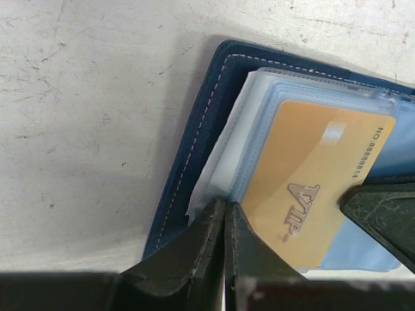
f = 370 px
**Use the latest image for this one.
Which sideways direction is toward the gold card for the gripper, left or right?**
Right.

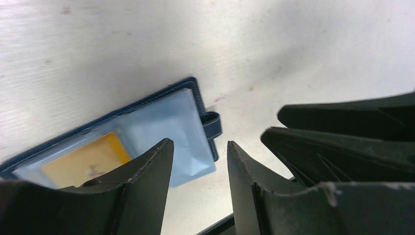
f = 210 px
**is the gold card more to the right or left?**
Left.

